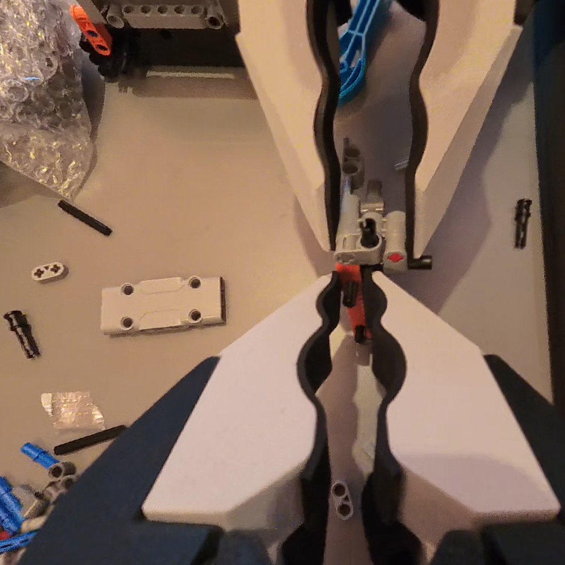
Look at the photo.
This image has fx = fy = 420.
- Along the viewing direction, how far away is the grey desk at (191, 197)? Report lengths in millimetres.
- Approximately 237 millimeters
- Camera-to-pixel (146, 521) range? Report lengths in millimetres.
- Approximately 64 millimeters
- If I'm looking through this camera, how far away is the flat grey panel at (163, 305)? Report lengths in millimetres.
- Approximately 211 millimeters
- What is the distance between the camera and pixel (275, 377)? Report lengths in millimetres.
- Approximately 89 millimeters
